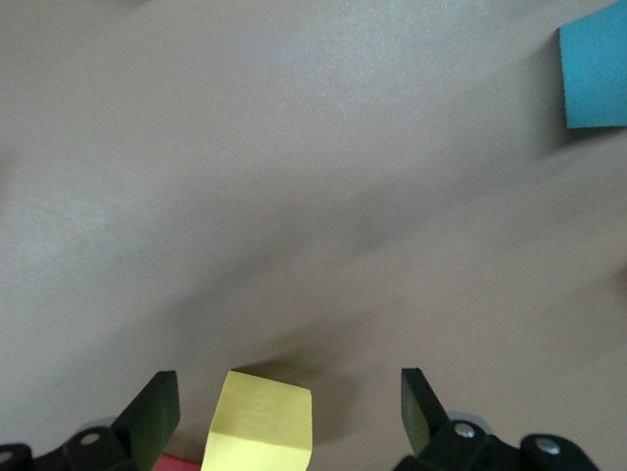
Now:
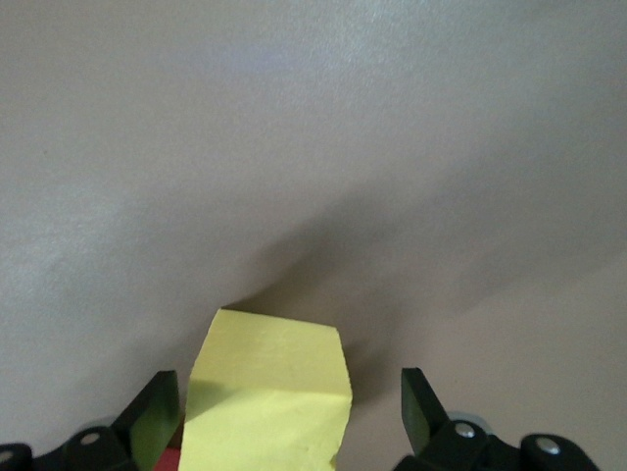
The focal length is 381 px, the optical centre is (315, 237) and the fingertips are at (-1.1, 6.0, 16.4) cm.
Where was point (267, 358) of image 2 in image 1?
[260, 416]
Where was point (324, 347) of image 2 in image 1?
[299, 408]
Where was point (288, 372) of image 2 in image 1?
[272, 429]
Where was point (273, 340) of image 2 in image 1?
[265, 401]
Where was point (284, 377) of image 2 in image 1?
[269, 433]
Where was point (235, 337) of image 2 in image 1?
[240, 396]
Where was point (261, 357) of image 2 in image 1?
[256, 415]
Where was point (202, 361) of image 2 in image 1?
[217, 418]
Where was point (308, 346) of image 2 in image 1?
[288, 407]
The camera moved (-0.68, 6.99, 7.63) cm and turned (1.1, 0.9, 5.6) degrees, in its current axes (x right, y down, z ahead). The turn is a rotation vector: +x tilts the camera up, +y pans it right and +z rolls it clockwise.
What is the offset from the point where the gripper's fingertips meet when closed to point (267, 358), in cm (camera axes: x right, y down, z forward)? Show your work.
In image 1: (260, 416)
Lens distortion: small
Corrected for the turn = (260, 416) rotated by (-1.1, -0.9, -5.6) degrees = (272, 430)
Shift in y = 430 − 358 = 72 px
Pixels from centre = 430 − 237 = 193 px
Depth = (focal length × move down − pixels from centre × move ahead) / shift = (381 × 6.99 − 193 × 7.63) / 72 = (2663.19 − 1472.59) / 72 = 1190.6 / 72 = 16.5 cm
Right of the camera = (x − centre x) × depth / focal length = (267 − 315) × 16.5 / 381 = -2.1 cm
Down from the camera = (y − centre y) × depth / focal length = (358 − 237) × 16.5 / 381 = 5.2 cm
From the fingertips = (right, down, depth) − fingertips = (-2.1, 5.2, 16.5) − (-1.1, 6.0, 16.4) = (-1.0, -0.8, 0.1) cm
Would closing now pinch that exact spot? yes
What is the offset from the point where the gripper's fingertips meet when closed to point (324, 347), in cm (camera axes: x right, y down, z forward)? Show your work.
In image 1: (299, 408)
Lens distortion: small
Corrected for the turn = (299, 408) rotated by (-1.1, -0.9, -5.6) degrees = (310, 418)
Shift in y = 418 − 347 = 71 px
Pixels from centre = 418 − 237 = 181 px
Depth = (focal length × move down − pixels from centre × move ahead) / shift = (381 × 6.99 − 181 × 7.63) / 71 = (2663.19 − 1381.03) / 71 = 1282.16 / 71 = 18.1 cm
Right of the camera = (x − centre x) × depth / focal length = (324 − 315) × 18.1 / 381 = 0.4 cm
Down from the camera = (y − centre y) × depth / focal length = (347 − 237) × 18.1 / 381 = 5.2 cm
From the fingertips = (right, down, depth) − fingertips = (0.4, 5.2, 18.1) − (-1.1, 6.0, 16.4) = (1.5, -0.8, 1.7) cm
Would closing now pinch that exact spot? no
